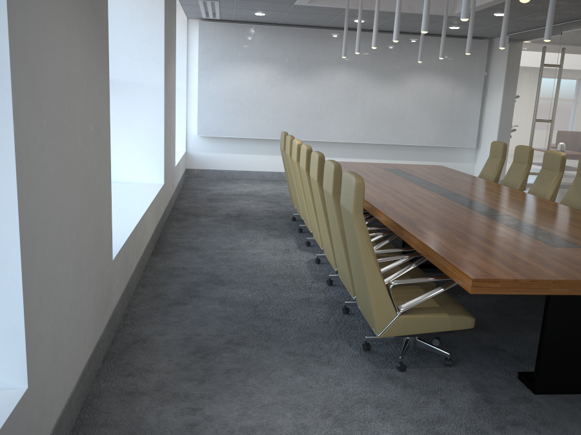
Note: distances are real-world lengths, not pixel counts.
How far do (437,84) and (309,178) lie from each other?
8173 mm

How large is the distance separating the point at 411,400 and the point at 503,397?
0.65m

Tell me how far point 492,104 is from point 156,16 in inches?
333

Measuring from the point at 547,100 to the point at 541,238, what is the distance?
24.1 feet

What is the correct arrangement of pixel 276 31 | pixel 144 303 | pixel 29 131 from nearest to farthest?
pixel 29 131 → pixel 144 303 → pixel 276 31

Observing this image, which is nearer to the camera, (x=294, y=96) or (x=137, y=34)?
(x=137, y=34)

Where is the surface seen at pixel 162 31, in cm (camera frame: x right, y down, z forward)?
(-176, -255, 791)

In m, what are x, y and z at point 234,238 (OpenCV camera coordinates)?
(-0.77, 0.28, 7.84)

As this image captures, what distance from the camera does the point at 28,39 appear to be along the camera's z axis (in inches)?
96.1

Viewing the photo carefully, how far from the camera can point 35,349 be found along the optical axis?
102 inches

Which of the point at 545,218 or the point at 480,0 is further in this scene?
the point at 480,0

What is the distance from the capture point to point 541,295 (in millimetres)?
6061

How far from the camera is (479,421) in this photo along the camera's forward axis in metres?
3.55

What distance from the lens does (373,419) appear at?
138 inches

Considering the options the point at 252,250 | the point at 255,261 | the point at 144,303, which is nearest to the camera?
the point at 144,303

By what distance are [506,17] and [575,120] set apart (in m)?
4.07

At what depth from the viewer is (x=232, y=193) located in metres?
11.5

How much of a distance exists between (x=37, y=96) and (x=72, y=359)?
1.54 meters

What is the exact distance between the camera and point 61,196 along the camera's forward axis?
2.98 metres

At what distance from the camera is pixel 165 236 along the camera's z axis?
7754 millimetres

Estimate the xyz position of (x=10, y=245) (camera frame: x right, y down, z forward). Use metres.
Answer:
(-1.16, 0.12, 2.38)

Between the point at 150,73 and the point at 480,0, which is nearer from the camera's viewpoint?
the point at 150,73

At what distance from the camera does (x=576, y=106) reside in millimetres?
10051
